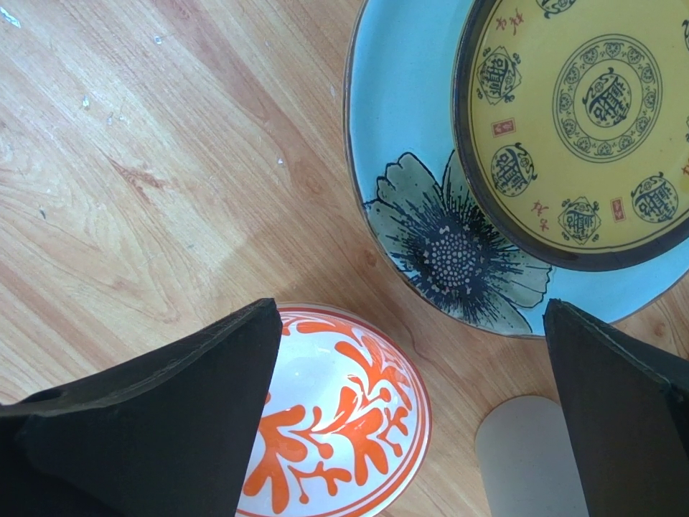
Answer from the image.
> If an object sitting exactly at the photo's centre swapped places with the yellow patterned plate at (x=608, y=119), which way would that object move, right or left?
right
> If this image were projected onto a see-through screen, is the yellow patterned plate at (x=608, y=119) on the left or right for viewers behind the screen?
left
